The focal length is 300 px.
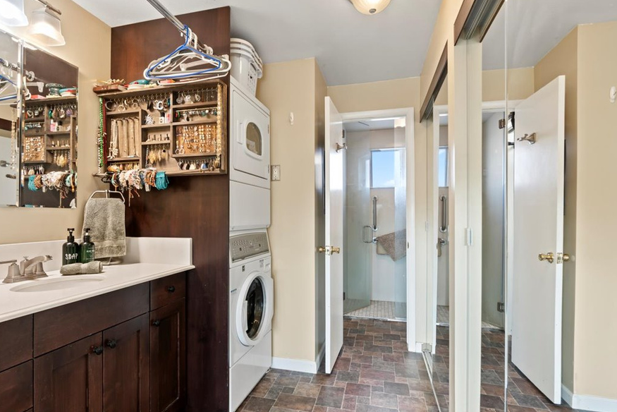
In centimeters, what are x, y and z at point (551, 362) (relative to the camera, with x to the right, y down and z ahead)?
(71, 46, 89)

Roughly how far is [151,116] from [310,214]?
1.36m

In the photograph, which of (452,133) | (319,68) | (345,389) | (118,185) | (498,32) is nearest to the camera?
(498,32)

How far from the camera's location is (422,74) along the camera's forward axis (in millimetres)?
2825

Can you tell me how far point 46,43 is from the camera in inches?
65.8

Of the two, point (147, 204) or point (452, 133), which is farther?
point (147, 204)

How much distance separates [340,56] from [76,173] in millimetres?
2155

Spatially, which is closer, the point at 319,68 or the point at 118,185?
the point at 118,185

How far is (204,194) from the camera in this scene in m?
1.86

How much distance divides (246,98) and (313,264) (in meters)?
1.38

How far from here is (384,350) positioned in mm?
2885

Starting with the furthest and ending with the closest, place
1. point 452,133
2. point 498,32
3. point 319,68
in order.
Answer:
point 319,68 > point 452,133 > point 498,32

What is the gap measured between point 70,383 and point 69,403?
7cm

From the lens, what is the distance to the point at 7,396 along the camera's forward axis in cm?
90

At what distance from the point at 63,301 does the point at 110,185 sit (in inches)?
46.9

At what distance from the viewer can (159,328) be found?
1612 mm

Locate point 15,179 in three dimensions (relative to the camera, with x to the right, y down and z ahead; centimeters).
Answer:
(-154, -14, 149)

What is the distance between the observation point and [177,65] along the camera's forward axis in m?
1.96

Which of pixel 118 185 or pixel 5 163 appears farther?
pixel 118 185

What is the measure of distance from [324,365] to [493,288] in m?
1.79

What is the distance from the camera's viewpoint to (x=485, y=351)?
131 centimetres

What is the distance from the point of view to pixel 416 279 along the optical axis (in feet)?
9.67

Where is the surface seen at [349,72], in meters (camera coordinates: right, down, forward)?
(0.37, -1.25, 2.85)
